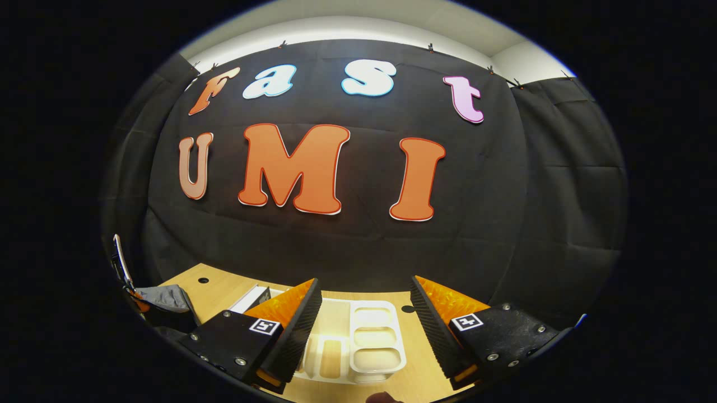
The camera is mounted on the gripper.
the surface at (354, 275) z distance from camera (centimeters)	64.9
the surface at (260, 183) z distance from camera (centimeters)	53.3
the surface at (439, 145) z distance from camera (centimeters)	54.3
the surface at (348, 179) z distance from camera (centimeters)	55.1
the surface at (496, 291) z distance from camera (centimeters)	70.8
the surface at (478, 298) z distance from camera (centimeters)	71.3
